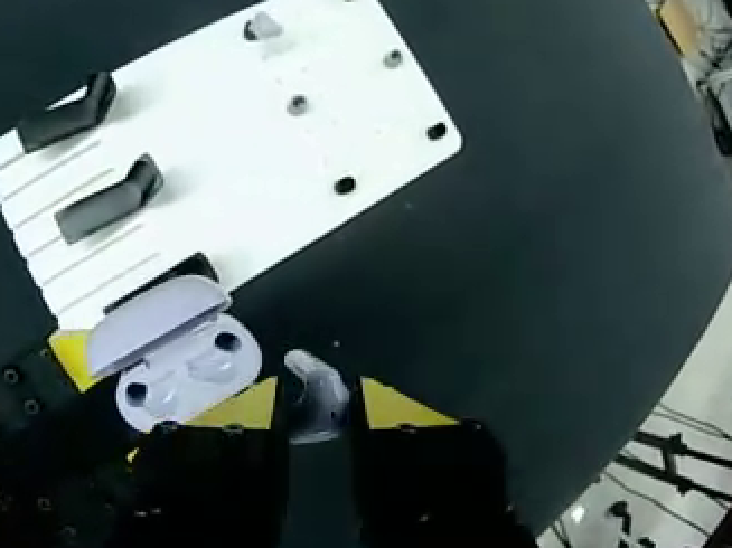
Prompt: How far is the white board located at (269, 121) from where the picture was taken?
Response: 0.284 m or so.

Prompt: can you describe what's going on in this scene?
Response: a gripper with yellow-tipped fingers is at the bottom of the view, with a pale earbud between its fingers. an open earbud case sits nearby, next to a white board with dark angled pieces and small pegs or holes on it. it's all on a dark table, with cables and other equipment off to the right.

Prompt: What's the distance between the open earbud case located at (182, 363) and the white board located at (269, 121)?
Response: Just about 0.193 m.

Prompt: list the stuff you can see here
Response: there's a white board with dark angled pieces on it, an open earbud case, a pale earbud, black and yellow gripper fingers, a dark table and some cables in the background.

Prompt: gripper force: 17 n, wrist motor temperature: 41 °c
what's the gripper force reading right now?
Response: the gripper force is 17 n.

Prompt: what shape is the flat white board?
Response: it's roughly rectangular, with a rounded corner.

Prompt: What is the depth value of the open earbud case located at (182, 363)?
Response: About 0.136 m.

